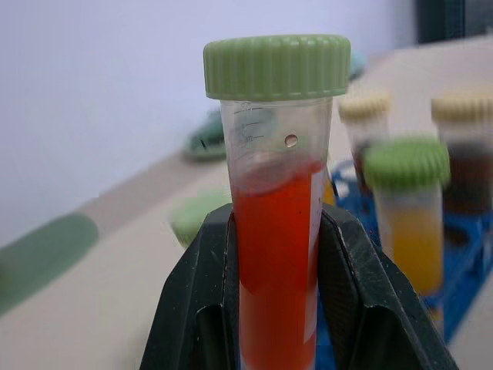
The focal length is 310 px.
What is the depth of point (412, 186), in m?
0.123
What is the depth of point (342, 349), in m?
0.067
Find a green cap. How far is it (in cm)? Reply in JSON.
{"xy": [290, 67], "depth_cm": 6.0}
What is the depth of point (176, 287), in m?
0.063
